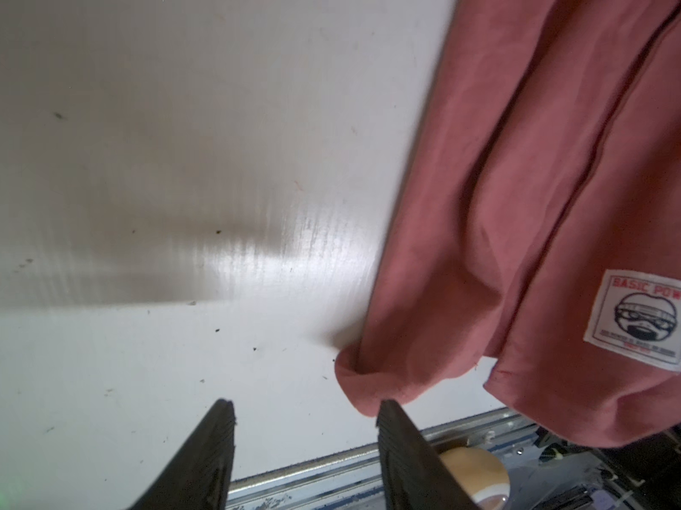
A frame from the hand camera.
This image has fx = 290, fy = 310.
Please give the horizontal and the vertical move that line up the jaws with the red cloth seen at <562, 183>. Reply in plain English. -> Move the gripper 0.142 metres to the right and 0.050 metres up.
If the gripper were to line up with the white label seen at <638, 321>, would it shift left or right? Reply in plain English. -> Right, as far as I can tell.
fingertips to the red cloth, forward component along the gripper's pointing direction only? Reply in plain English. -> It's 0.093 metres.
Ignoring left-right and up-down, how far ahead of the fingers along the gripper's pointing direction is the white label seen at <638, 321>? Reply in plain English. -> The white label seen at <638, 321>: 0.058 metres.
